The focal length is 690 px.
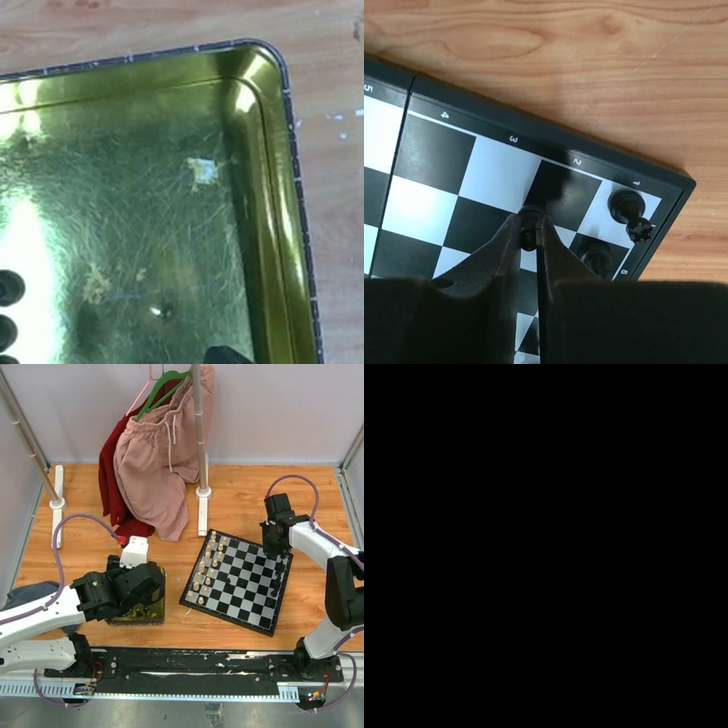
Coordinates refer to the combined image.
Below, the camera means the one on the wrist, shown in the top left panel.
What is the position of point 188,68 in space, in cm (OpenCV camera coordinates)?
(0.1, -4.1, 26.6)

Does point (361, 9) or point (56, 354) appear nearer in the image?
point (56, 354)

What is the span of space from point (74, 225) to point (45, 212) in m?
0.013

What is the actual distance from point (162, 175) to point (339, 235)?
2.94 inches

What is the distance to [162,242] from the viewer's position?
286mm

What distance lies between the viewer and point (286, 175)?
0.834ft

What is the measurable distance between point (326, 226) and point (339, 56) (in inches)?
2.71

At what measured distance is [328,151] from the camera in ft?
0.977

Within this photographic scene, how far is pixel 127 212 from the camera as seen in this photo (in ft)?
0.939

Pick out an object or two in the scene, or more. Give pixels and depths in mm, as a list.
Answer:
- gold tray (103, 215): 286 mm

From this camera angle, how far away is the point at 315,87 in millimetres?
301

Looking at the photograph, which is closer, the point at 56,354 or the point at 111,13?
the point at 56,354

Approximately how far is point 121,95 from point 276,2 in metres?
0.074

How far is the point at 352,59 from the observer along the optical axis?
11.93 inches

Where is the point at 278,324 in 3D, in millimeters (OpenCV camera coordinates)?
(36, 56, 274)

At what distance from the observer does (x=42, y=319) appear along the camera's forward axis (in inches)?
10.98

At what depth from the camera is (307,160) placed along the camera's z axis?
0.297m
